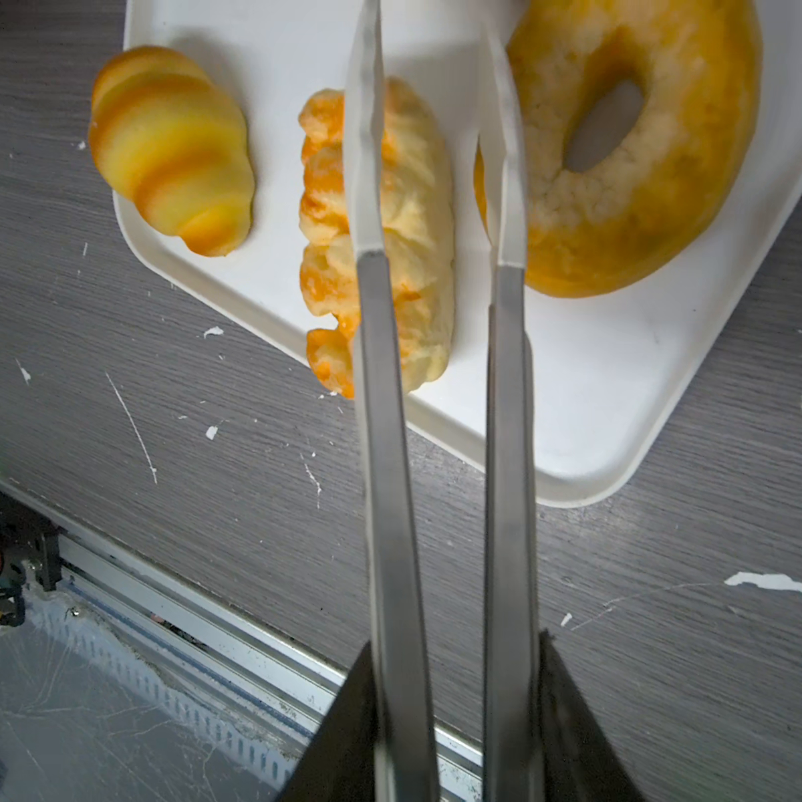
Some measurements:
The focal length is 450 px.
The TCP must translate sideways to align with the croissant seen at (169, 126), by 12.2 cm to the left.
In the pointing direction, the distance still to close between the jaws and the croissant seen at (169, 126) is 16.4 cm.
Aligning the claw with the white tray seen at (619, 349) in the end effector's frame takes 6.8 cm to the right and 2.4 cm up.
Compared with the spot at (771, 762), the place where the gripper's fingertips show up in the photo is higher.
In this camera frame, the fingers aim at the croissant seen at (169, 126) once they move up.
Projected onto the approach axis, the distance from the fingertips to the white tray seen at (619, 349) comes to 11.2 cm.
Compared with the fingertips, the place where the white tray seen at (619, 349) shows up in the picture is higher.
